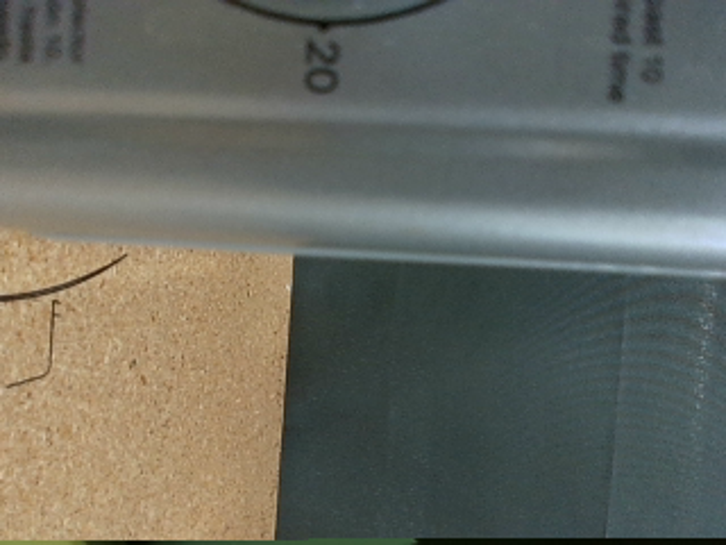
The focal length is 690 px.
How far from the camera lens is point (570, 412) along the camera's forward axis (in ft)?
1.281

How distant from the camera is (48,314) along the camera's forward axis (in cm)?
20.4

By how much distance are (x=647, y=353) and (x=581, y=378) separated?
0.122 feet

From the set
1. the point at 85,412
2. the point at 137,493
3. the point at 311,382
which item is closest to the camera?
the point at 85,412

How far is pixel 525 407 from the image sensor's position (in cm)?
39.7

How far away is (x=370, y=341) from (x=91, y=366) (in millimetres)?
213

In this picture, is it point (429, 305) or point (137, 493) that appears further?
point (429, 305)

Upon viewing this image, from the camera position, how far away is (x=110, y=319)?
0.235 meters

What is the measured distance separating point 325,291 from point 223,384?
110 mm

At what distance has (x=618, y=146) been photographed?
55mm

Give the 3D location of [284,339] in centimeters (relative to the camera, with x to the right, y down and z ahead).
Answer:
(-5.4, 4.3, 42.2)

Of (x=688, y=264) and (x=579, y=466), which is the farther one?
(x=579, y=466)

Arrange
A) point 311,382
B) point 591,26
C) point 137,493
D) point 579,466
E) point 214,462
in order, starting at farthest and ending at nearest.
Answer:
point 311,382, point 579,466, point 214,462, point 137,493, point 591,26

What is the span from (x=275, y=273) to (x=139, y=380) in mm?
148

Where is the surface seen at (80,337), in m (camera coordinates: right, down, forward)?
(-0.092, 0.021, 0.220)

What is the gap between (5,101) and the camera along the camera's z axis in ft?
0.197

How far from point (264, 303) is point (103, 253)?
15.7 cm

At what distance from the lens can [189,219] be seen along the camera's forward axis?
0.060m

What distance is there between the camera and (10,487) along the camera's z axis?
0.194 metres

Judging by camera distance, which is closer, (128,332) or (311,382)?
(128,332)

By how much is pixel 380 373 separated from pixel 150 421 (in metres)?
0.174

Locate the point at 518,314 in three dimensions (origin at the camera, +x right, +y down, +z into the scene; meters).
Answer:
(0.083, 0.026, 0.398)

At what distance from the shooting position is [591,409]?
388 mm
